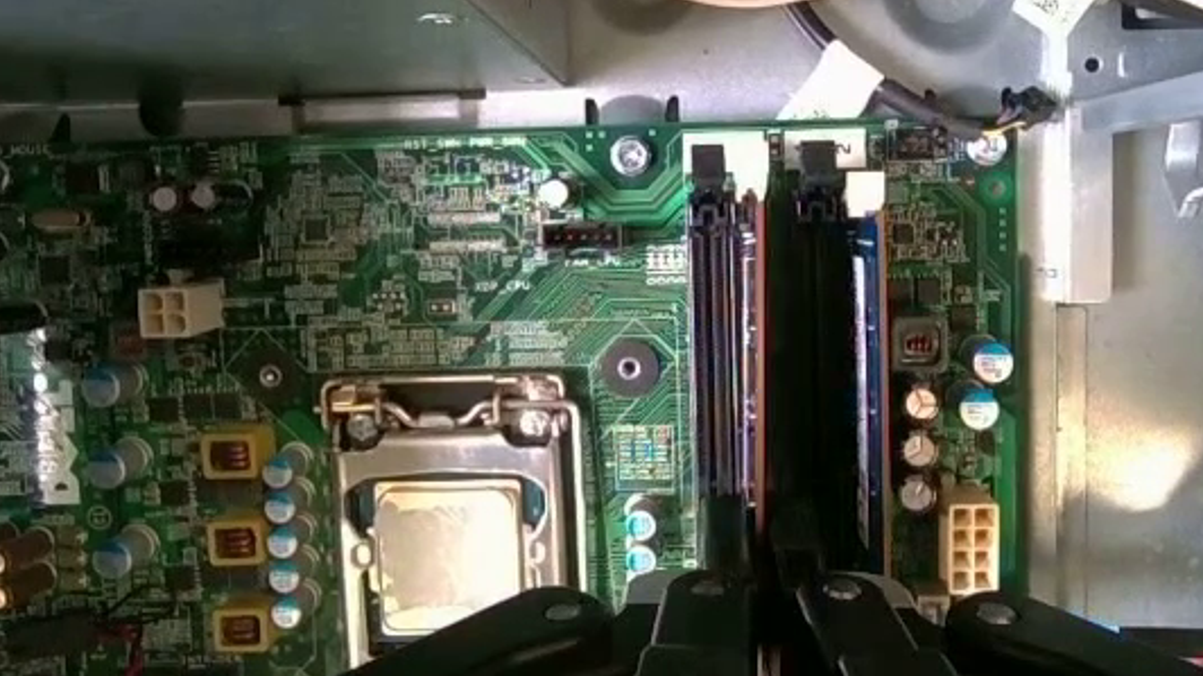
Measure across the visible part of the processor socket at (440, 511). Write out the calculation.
Actual size: about 5.0 cm
Edges: (338, 522), (581, 496)
Size in pixels = sqrt((581 - 338)^2 + (522 - 496)^2) = 244 px
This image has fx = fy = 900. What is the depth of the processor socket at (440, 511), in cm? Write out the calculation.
Depth = focal length * actual size / size in pixels = 900 * 5.0 / 244 = 18.4 cm
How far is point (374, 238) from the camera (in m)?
0.183
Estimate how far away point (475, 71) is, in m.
0.162
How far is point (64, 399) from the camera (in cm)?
18.6
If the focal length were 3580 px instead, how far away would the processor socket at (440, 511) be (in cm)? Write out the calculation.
Depth = focal length * actual size / size in pixels = 3580 * 5.0 / 244 = 73.4 cm
